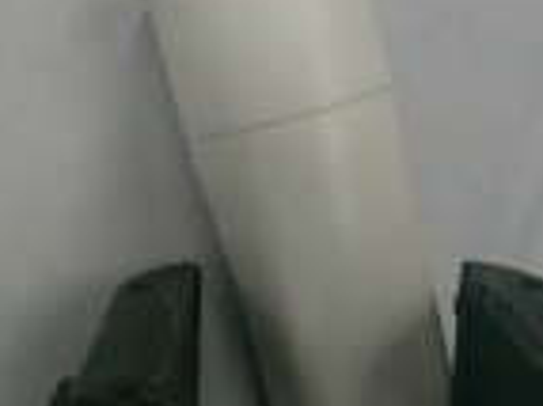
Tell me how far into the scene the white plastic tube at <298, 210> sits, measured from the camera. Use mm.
90 mm from the camera.
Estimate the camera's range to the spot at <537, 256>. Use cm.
Estimated at 12.3 cm.
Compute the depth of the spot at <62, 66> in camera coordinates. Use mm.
Estimated at 102 mm.
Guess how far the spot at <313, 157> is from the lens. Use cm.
I'd estimate 8.8 cm.
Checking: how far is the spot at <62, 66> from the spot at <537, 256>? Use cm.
Roughly 7.3 cm.
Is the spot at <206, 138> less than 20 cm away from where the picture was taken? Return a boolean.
True
